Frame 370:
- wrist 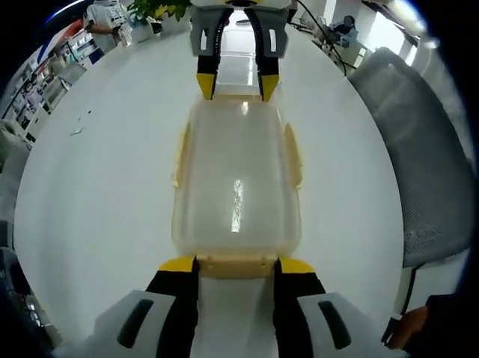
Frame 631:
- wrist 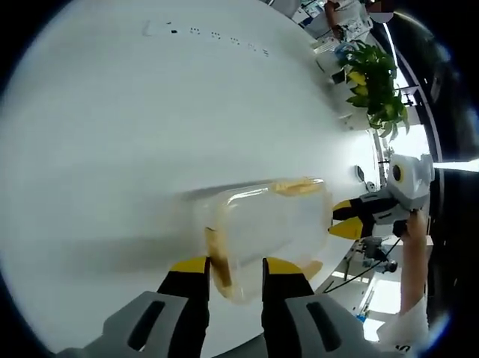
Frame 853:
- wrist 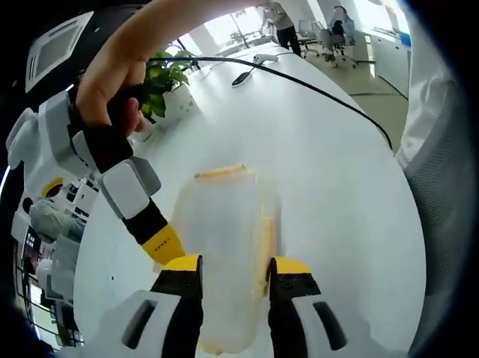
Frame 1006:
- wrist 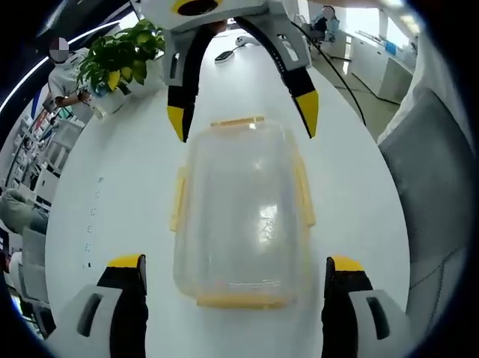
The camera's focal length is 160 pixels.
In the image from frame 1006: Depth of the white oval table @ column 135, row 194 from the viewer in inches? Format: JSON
{"estimate_in": 9.4}
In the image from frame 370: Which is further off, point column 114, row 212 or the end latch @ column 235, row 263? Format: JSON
{"estimate": "point column 114, row 212"}
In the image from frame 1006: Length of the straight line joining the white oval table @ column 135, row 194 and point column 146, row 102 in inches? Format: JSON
{"estimate_in": 13.8}
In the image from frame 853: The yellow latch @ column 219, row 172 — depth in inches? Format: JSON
{"estimate_in": 11.0}
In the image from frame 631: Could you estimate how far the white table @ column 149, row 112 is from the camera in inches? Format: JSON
{"estimate_in": 5.8}
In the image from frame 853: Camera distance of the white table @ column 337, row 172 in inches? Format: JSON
{"estimate_in": 7.2}
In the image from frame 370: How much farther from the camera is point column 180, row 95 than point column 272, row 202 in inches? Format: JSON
{"estimate_in": 2.4}
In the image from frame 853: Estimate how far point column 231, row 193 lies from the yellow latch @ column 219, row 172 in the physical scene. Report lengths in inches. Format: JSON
{"estimate_in": 2.2}
